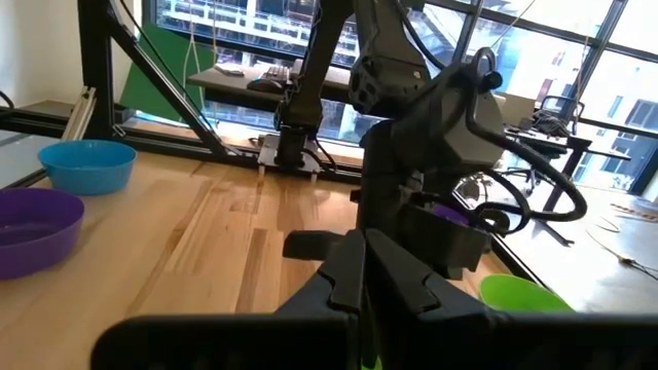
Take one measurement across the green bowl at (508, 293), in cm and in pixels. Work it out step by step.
Actual span ~ 9.6 cm
Edge pixels: (479, 291), (555, 295)
Span in the image = sqrt((555 - 479)**2 + (295 - 291)**2) = 76 px
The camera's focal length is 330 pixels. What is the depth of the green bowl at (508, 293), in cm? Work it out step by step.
Depth = focal length * actual span / span in the image = 330 * 9.6 / 76 = 41.7 cm
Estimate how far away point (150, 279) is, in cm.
35.4
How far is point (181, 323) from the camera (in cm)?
3.4
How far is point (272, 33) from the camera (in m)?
3.09
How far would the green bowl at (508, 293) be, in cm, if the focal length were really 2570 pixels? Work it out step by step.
Depth = focal length * actual span / span in the image = 2570 * 9.6 / 76 = 324.6 cm
